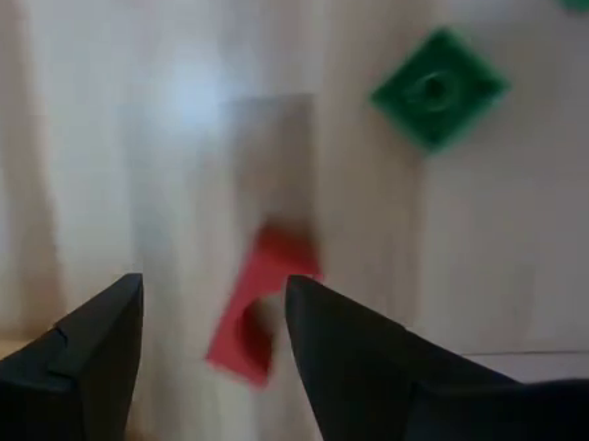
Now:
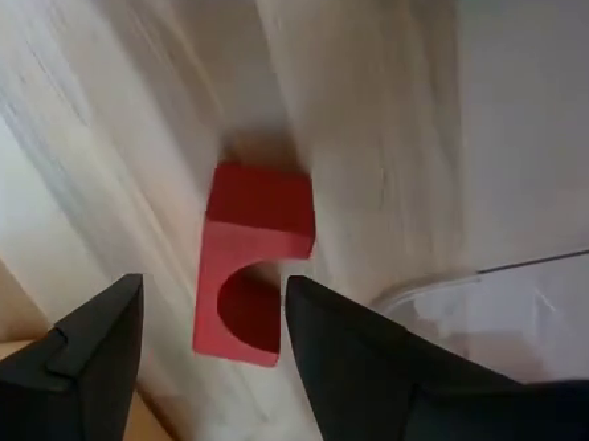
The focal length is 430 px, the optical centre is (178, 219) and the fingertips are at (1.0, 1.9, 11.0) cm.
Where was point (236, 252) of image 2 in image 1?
[257, 282]
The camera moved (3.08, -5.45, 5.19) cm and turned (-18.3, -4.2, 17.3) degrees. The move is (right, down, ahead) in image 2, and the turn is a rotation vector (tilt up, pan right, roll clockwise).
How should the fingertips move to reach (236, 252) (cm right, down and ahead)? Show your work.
In image 1: (257, 282)
Lens distortion: small
With the camera's turn undone = (257, 282) rotated by (18.3, 4.2, -17.3) degrees = (286, 113)
Parallax in y = 113 - 252 = -139 px
Pixels from centre = 113 - 219 = -106 px
Depth = (focal length * move down - pixels from centre * move ahead) / parallax = (430 * (-5.45) - (-106) * 5.19) / (-139) = (-2343.5 - (-550.14)) / (-139) = -1793.36 / (-139) = 12.9 cm
Right of the camera = (x - centre x) * depth / focal length = (236 - 178) * 12.9 / 430 = 1.7 cm
Down from the camera = (y - centre y) * depth / focal length = (252 - 219) * 12.9 / 430 = 1.0 cm
Offset = (right, down, depth) - fingertips = (1.7, 1.0, 12.9) - (1.0, 1.9, 11.0) = (0.7, -0.9, 1.9) cm
Between the fingers? no
